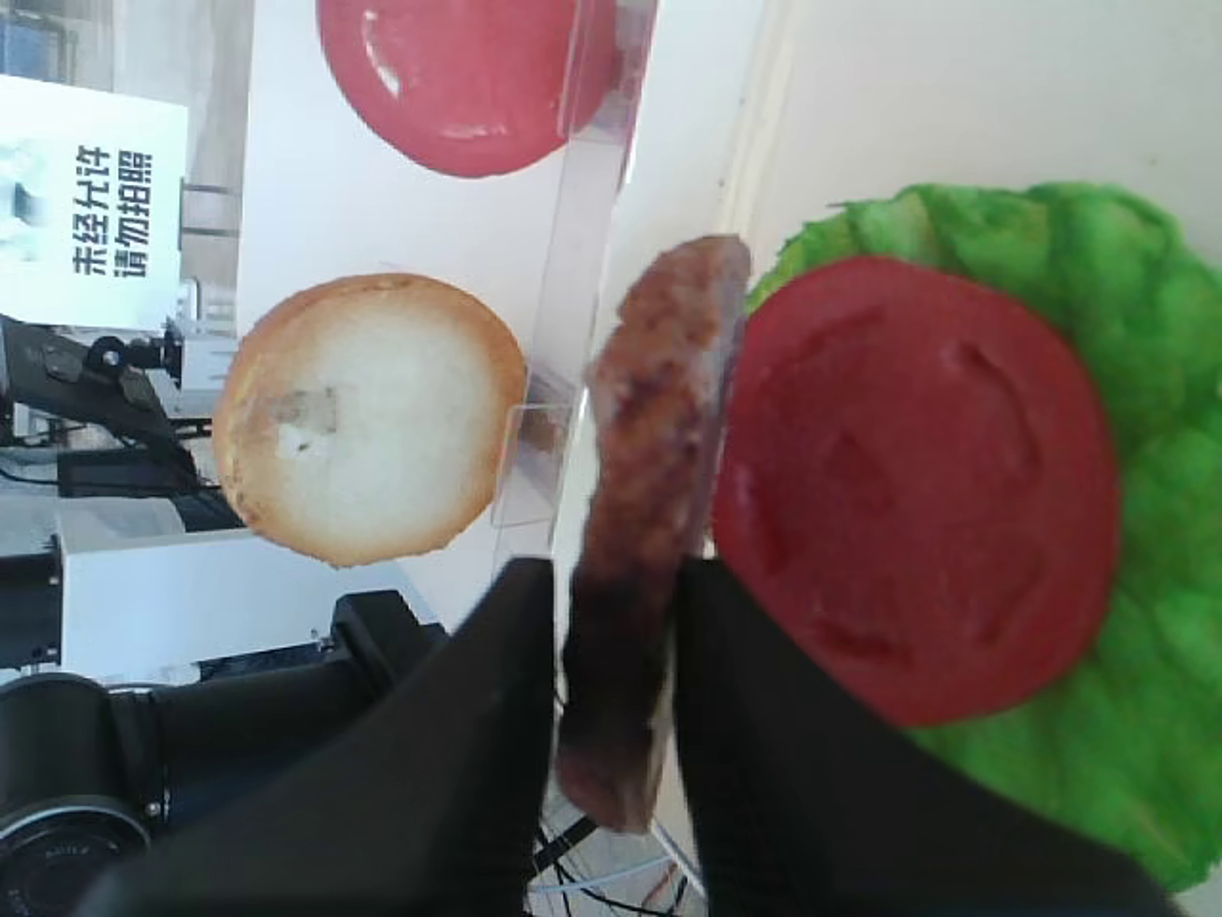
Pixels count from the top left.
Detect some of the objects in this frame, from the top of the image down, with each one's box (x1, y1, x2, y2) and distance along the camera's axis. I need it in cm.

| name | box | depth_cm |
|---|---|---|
| red tomato slice | [317, 0, 619, 178] | 24.8 |
| clear plastic holder | [491, 0, 657, 569] | 27.6 |
| clear plastic holder | [634, 0, 1222, 865] | 20.3 |
| white sign | [0, 76, 187, 329] | 277.4 |
| green lettuce leaf | [750, 183, 1222, 890] | 13.5 |
| red tomato slice | [714, 258, 1119, 726] | 15.4 |

